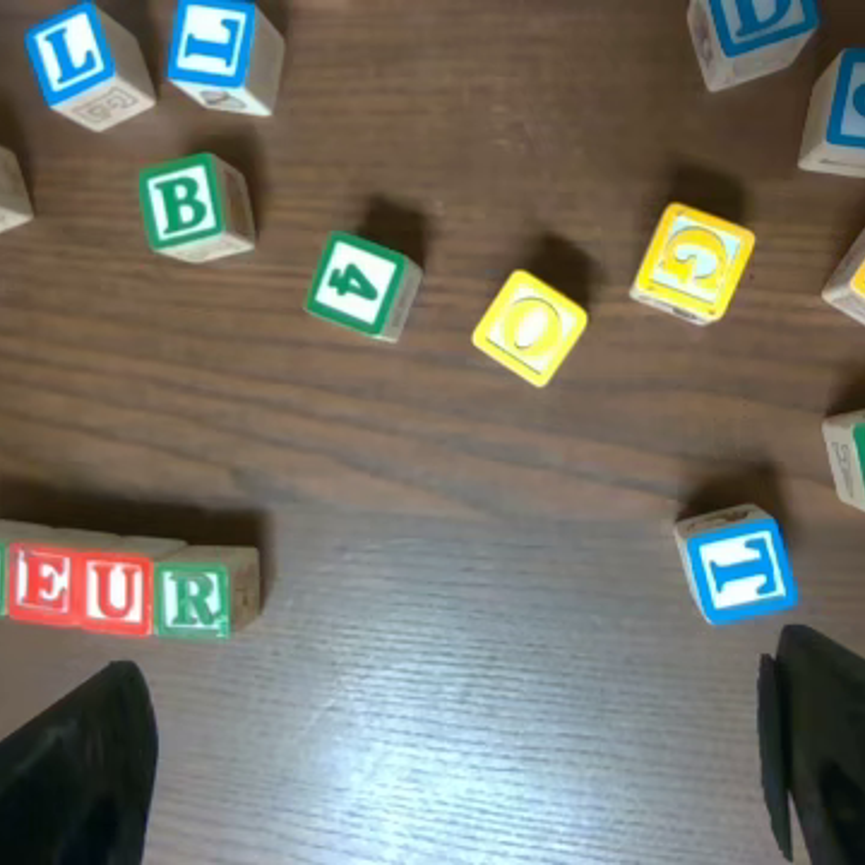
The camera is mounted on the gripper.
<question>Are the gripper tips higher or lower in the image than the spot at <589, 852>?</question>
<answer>The gripper tips are higher in the image.</answer>
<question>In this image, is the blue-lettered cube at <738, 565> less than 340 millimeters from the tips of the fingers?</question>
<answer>yes</answer>
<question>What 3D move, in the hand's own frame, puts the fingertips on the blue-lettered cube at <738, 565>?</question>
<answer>Go 3.8 inches right, 3.0 inches down and 5.6 inches forward.</answer>
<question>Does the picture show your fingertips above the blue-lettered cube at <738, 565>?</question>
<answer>No.</answer>
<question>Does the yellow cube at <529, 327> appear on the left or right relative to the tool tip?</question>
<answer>Hmm, right.</answer>
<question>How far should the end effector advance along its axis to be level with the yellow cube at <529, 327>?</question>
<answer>Approx. 7.1 inches.</answer>
